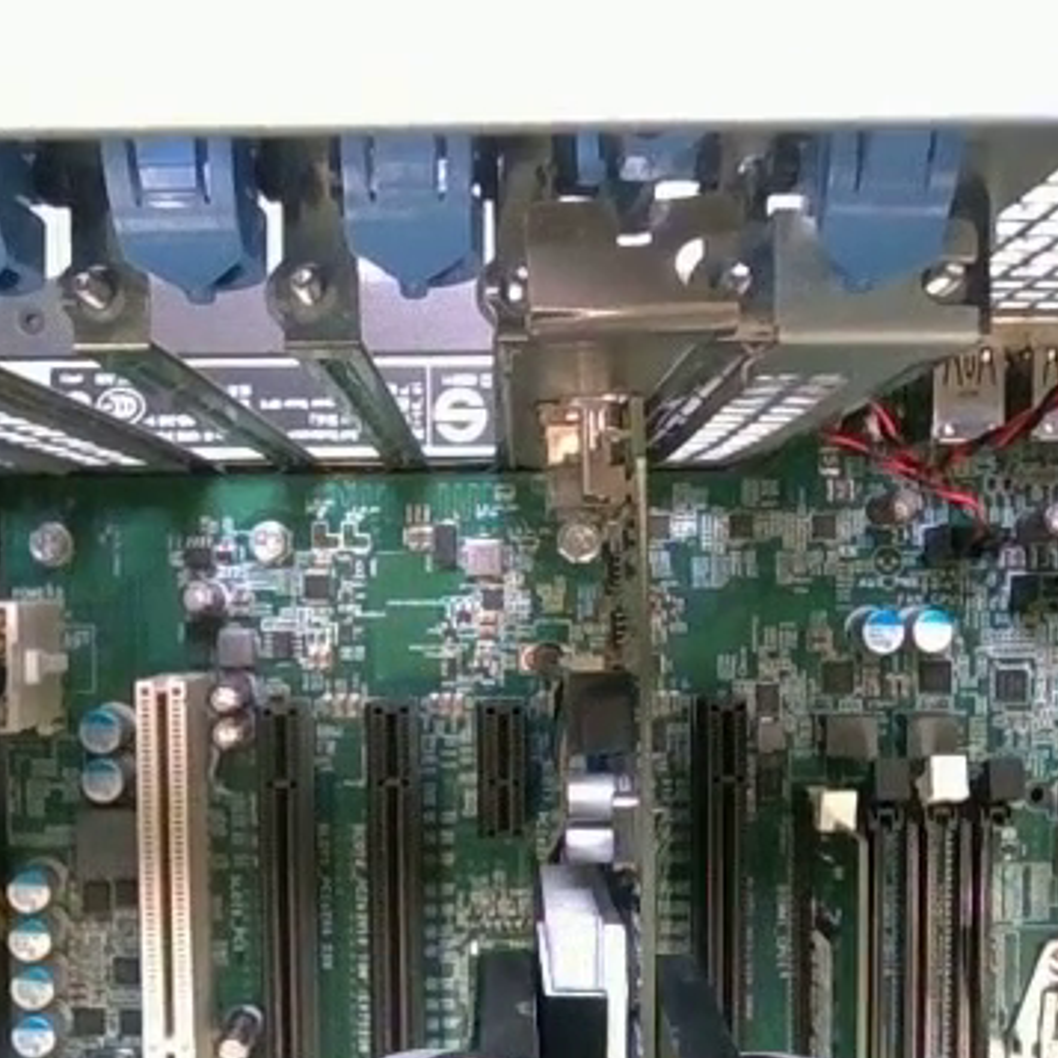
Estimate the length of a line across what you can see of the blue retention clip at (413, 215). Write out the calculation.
Real span ≈ 1.1 cm
Edge pixels: (344, 218), (471, 213)
Span in the image = √((471 − 344)² + (218 − 213)²) = 127 px
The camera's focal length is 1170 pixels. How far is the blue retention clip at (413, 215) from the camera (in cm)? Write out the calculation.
Distance from the camera = focal length × real span ÷ span in the image = 1170 × 1.1 ÷ 127 = 10.1 cm
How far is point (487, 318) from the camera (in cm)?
11.3
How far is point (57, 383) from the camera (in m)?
0.134
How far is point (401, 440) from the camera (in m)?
0.187
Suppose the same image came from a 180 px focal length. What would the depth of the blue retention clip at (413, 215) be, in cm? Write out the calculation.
Distance from the camera = focal length × real span ÷ span in the image = 180 × 1.1 ÷ 127 = 1.6 cm
